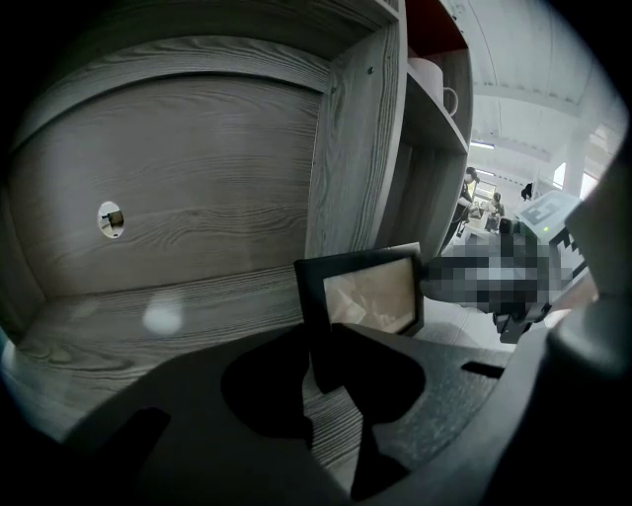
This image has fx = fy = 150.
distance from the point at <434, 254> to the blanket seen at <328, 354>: Not visible
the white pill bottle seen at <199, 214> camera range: Not in frame
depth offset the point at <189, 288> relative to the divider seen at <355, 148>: 4.9cm
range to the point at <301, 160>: 19.6cm
